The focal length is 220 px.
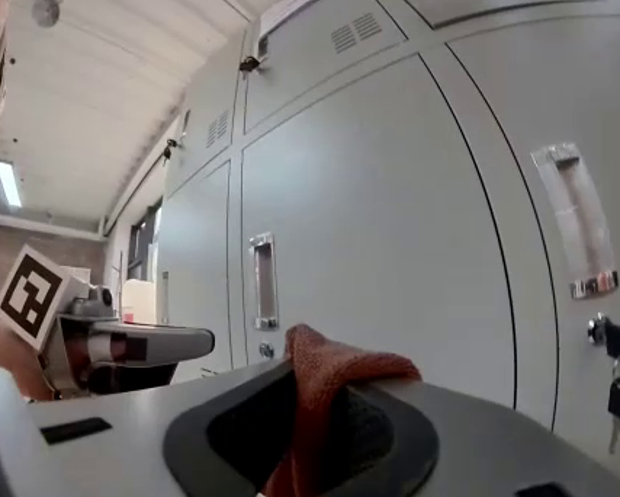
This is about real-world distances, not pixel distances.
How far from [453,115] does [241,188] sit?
26.2cm

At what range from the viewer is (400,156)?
0.18m

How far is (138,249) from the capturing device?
9.291 ft

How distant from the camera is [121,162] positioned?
81.34 inches

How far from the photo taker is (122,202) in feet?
8.54

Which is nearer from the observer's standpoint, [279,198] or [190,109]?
[279,198]

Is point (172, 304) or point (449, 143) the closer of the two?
point (449, 143)

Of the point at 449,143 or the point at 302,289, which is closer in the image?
the point at 449,143

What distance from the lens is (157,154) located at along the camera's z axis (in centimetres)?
190.7

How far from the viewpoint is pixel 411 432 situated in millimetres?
45

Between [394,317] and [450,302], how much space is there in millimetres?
44

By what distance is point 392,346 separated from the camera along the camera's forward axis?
6.20 inches

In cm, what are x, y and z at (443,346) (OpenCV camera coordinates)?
(9.7, 7.1, 13.7)

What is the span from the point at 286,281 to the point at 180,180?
381 millimetres

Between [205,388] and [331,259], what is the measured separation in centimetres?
14.9

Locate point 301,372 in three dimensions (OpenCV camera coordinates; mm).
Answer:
(-4, 57, 93)

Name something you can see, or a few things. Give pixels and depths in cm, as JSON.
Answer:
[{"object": "cloth", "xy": [331, 372], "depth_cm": 8.1}]

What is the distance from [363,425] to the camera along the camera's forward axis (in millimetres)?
64
